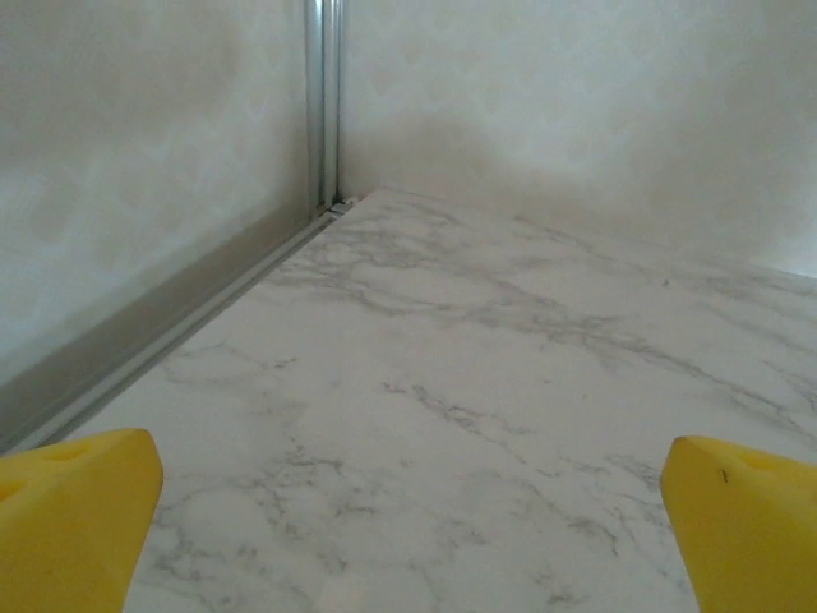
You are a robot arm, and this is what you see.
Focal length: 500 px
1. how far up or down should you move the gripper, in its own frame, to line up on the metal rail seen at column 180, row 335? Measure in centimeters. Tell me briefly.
Move 12.8 cm down.
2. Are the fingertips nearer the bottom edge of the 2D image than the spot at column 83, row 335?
Yes.
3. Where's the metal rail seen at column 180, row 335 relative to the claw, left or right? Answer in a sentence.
It's left for the metal rail seen at column 180, row 335.
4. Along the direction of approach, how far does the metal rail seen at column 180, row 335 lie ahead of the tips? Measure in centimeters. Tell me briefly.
Close to 23.7 cm.
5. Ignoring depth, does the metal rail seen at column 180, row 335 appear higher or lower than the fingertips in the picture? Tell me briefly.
In the picture, the metal rail seen at column 180, row 335 appears higher than the fingertips.
